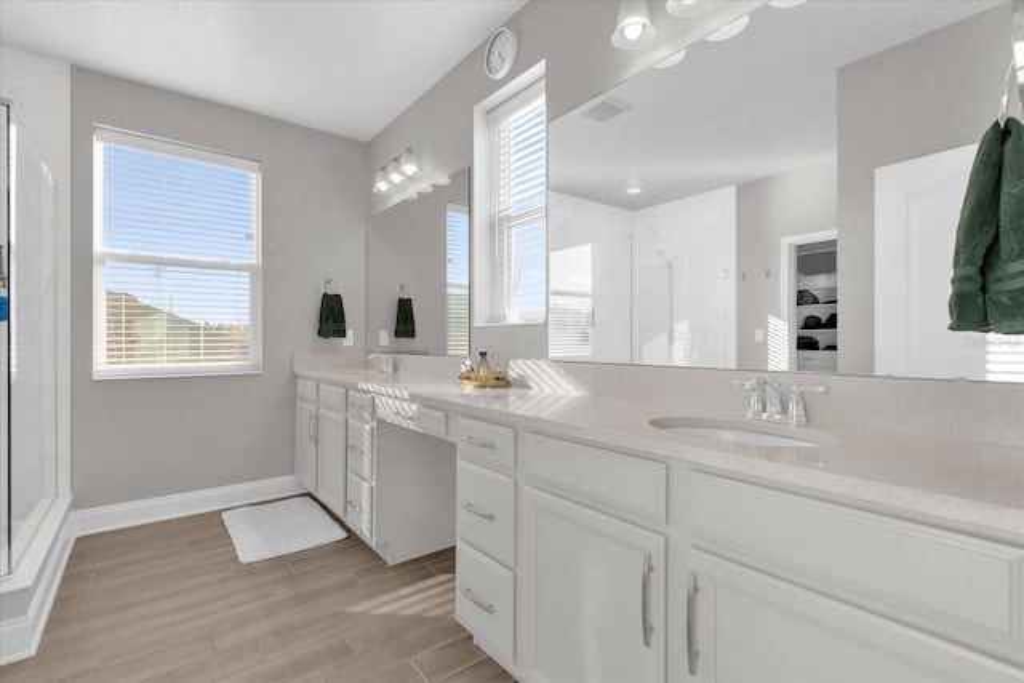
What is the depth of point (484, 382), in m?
2.340
